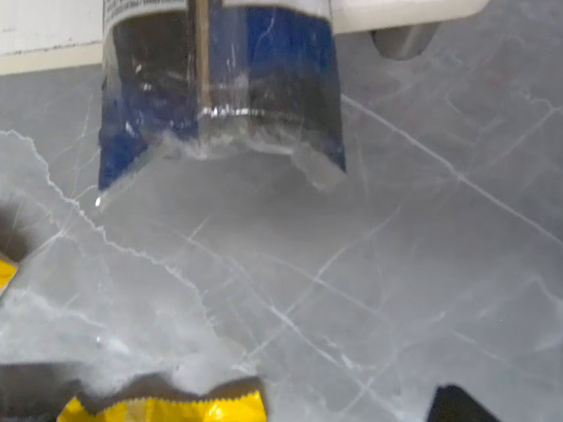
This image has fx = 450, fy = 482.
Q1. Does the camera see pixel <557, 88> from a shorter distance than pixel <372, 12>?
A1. no

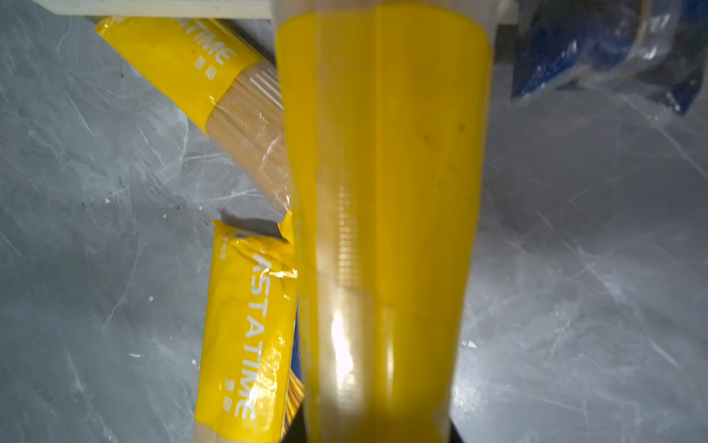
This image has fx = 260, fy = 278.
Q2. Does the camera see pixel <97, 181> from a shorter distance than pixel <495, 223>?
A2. no

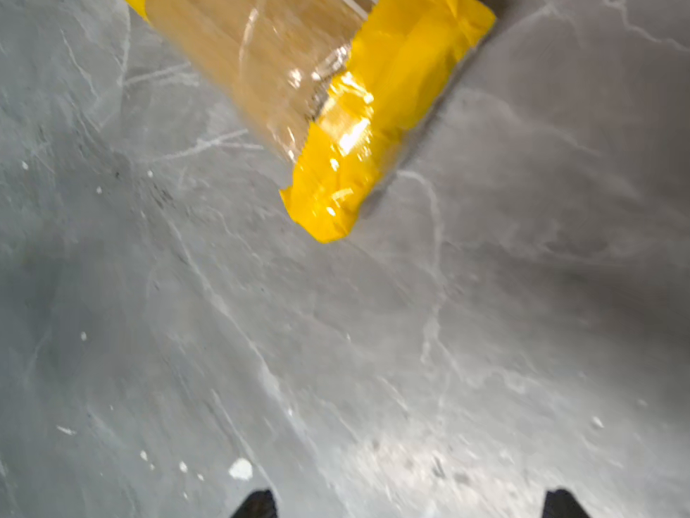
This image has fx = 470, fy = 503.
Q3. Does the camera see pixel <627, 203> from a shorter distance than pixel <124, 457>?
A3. yes

